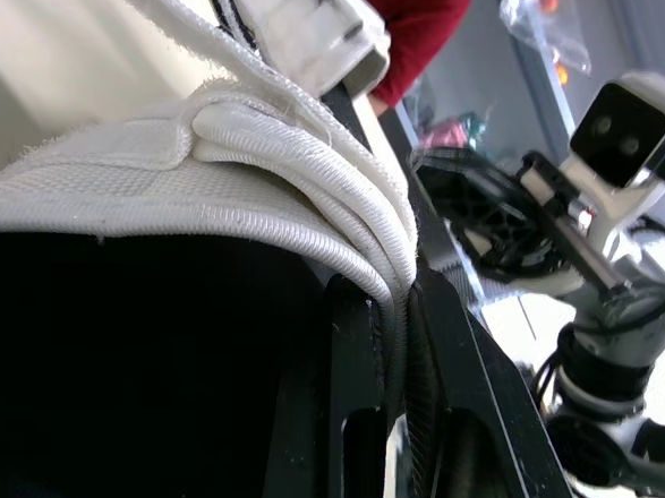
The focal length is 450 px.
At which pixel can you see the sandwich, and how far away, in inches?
not in view

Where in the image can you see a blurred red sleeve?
<415, 17>

